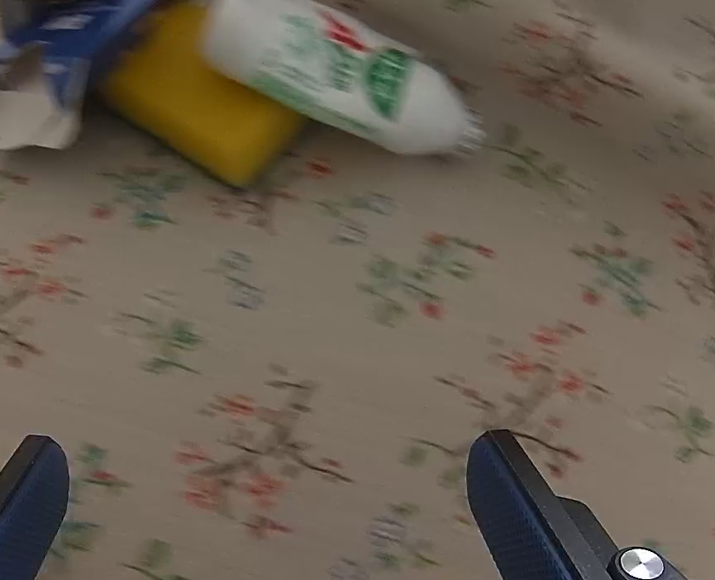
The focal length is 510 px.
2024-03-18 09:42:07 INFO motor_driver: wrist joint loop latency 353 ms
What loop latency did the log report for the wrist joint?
353 ms
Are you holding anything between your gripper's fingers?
No, there is nothing between the fingers.
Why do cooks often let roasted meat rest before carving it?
Resting helps the meat hold on to its juices when it is cut.
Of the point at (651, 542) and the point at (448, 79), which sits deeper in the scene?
the point at (448, 79)
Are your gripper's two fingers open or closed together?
Open, spread apart
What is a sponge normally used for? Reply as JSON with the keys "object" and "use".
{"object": "sponge", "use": "wiping and scrubbing surfaces or dishes"}
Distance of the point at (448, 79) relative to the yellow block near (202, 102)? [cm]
around 10 centimeters
